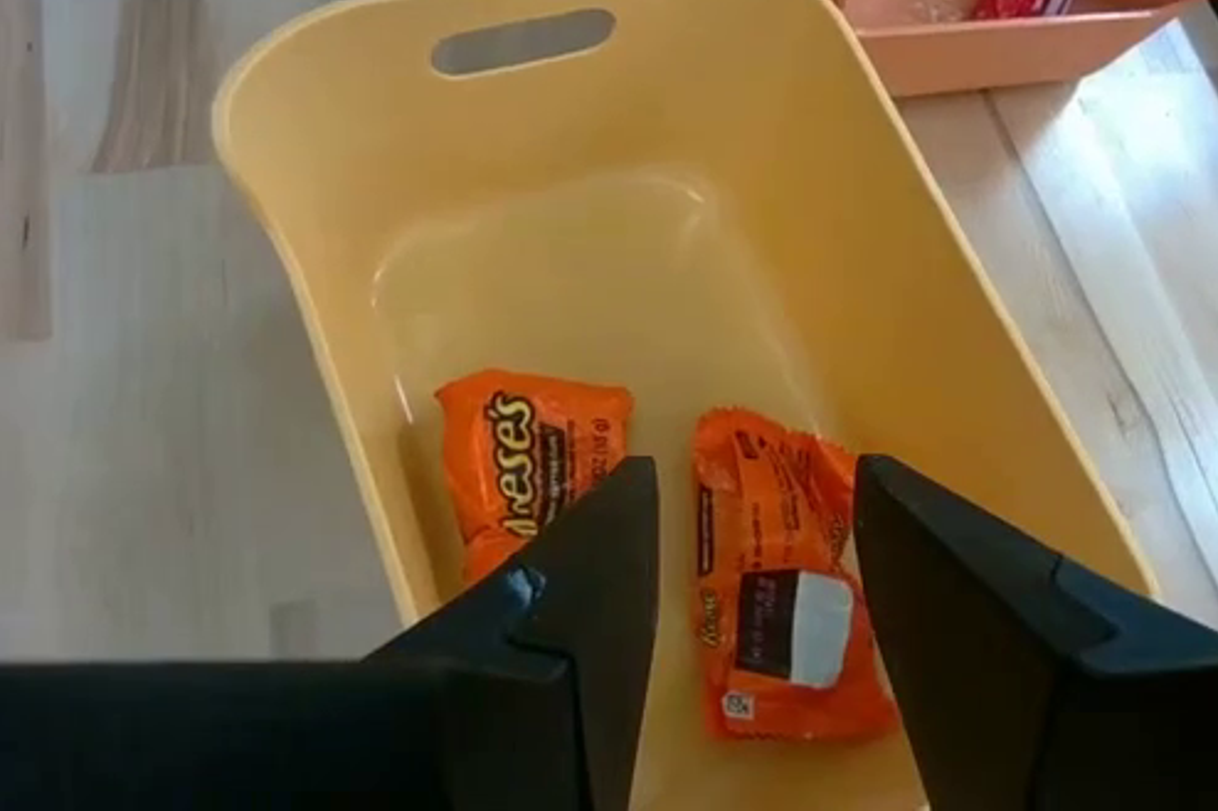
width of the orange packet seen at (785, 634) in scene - 39 mm
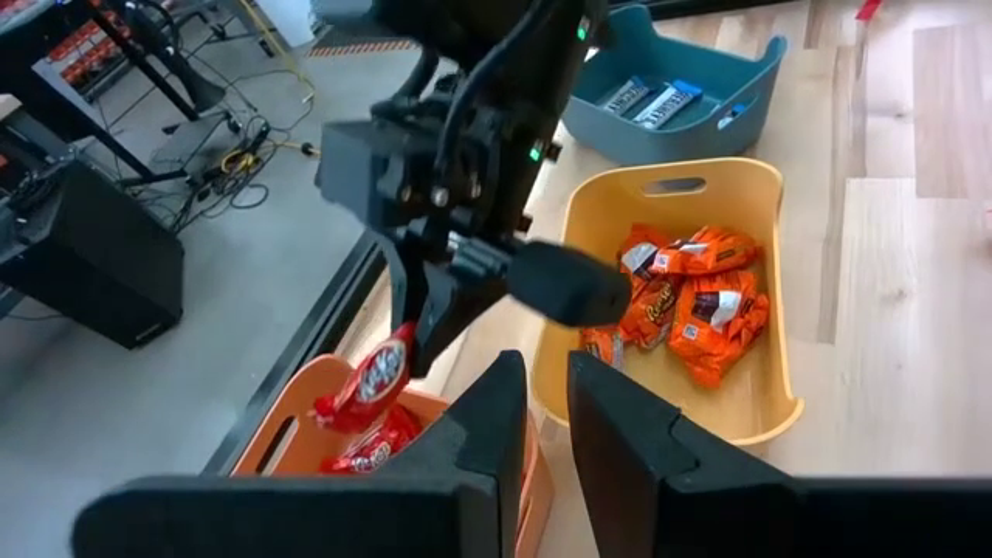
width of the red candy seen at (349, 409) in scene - 26 mm
